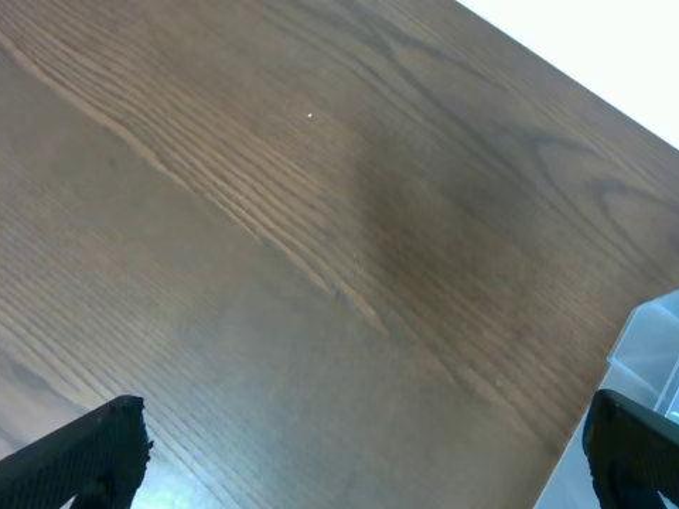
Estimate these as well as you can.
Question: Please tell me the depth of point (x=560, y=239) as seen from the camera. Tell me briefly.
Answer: Estimated at 43.4 centimetres.

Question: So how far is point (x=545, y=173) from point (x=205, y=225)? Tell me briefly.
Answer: Best guess: 33.2 centimetres.

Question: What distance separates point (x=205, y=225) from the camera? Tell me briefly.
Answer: About 40.9 centimetres.

